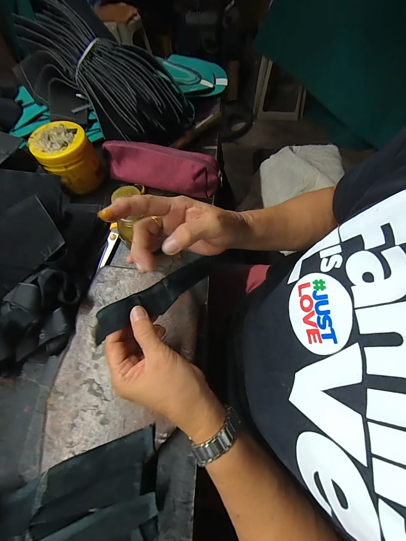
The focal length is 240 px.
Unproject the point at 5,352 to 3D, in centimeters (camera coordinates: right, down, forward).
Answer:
(-23.9, 9.7, 30.1)

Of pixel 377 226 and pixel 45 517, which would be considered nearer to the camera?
pixel 377 226

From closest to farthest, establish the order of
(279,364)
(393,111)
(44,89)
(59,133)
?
(279,364)
(59,133)
(44,89)
(393,111)

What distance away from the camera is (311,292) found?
0.733ft

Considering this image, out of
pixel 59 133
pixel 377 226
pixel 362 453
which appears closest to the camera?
pixel 362 453

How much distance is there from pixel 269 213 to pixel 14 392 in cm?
41.5

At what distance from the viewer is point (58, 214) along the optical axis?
0.349 m

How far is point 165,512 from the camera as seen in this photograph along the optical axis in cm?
27.3

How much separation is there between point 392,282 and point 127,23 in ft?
6.288

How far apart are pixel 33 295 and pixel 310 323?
333mm

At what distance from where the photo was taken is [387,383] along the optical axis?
157 millimetres

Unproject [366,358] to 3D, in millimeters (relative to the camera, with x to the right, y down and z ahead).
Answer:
(117, 62, 174)

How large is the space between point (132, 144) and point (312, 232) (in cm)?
33.8

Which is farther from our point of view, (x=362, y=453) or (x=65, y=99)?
(x=65, y=99)

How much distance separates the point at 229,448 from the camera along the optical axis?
0.749 ft

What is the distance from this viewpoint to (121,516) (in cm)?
26.3

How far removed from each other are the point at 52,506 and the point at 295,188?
75.6 centimetres

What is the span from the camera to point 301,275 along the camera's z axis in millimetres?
237

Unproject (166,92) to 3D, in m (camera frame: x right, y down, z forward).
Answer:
(-0.069, -0.346, 0.446)

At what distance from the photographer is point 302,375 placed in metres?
0.216

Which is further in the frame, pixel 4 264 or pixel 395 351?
pixel 4 264

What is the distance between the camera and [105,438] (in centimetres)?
28.5

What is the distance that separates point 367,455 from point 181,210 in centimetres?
23.7
